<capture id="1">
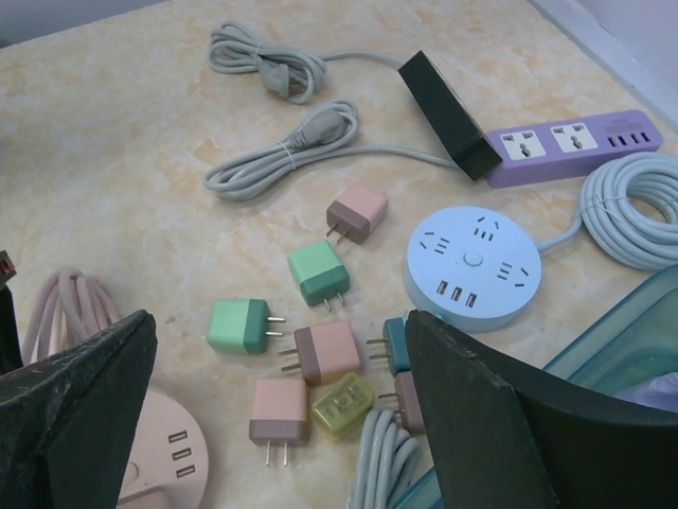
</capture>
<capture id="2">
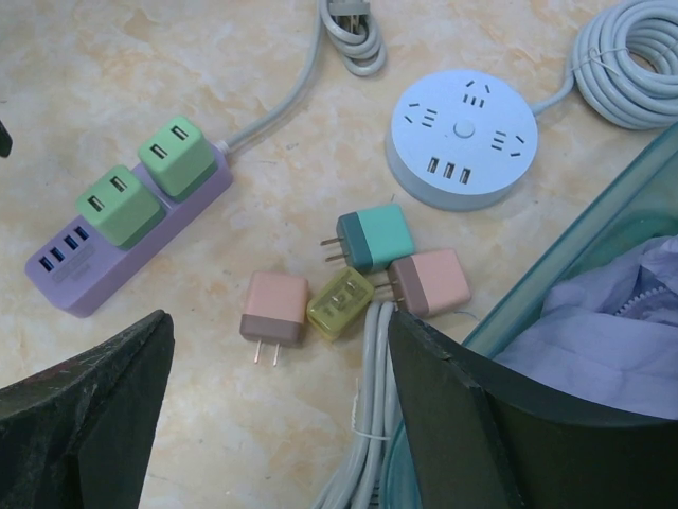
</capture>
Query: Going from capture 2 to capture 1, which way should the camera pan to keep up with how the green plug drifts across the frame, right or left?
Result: right
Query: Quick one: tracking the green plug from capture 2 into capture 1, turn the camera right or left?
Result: right
